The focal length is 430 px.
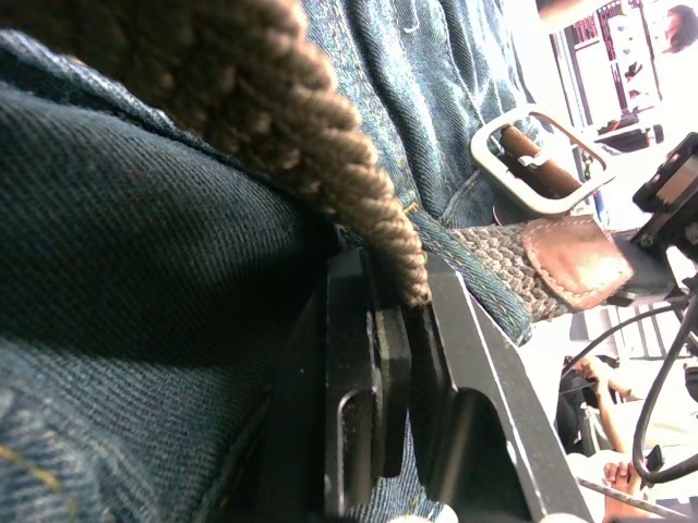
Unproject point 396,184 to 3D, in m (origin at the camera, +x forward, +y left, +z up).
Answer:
(0.133, -0.015, 0.023)

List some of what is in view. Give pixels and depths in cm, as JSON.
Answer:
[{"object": "buckle", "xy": [534, 160], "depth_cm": 18.6}]

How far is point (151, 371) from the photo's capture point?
6.7 cm

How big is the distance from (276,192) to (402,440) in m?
0.052

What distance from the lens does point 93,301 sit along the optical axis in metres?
0.061

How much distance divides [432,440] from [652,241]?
0.194m

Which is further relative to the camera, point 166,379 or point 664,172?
point 664,172

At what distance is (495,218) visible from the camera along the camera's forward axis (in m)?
0.191

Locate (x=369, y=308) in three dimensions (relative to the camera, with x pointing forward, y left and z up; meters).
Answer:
(0.068, -0.003, -0.008)

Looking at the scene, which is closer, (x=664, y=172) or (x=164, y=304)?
(x=164, y=304)

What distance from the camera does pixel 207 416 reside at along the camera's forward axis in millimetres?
72

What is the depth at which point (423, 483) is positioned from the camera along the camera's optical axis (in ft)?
0.219

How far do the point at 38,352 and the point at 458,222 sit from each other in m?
0.138

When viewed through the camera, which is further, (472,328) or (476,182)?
(476,182)

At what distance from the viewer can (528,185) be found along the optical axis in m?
0.185

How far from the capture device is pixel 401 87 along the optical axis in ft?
0.486

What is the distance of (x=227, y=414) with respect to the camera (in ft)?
0.243

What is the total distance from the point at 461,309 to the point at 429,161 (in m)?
0.094
